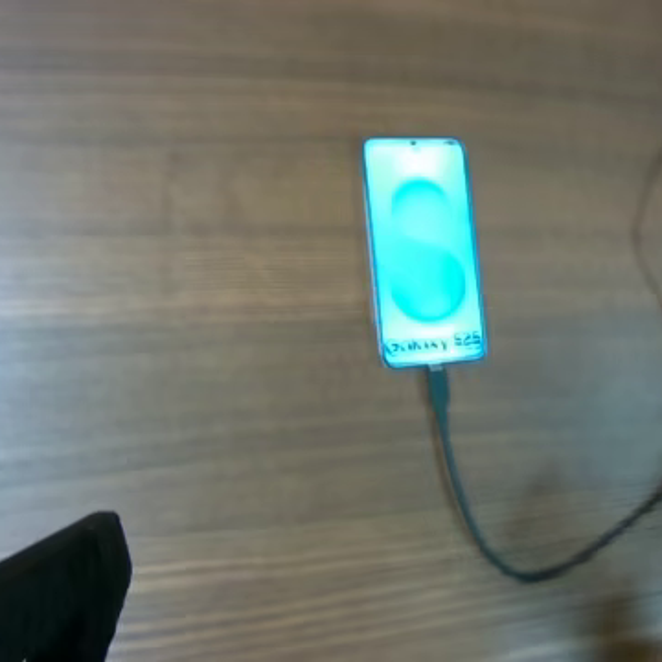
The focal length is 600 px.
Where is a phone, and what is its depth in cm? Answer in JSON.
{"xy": [423, 251], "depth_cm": 38.3}
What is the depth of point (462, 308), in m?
0.388
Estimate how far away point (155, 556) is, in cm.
33.0
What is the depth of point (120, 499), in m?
0.327
